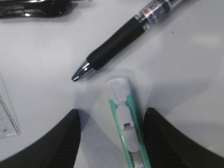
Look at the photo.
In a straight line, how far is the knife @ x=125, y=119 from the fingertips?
1.4 cm

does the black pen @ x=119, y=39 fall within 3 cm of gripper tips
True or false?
false

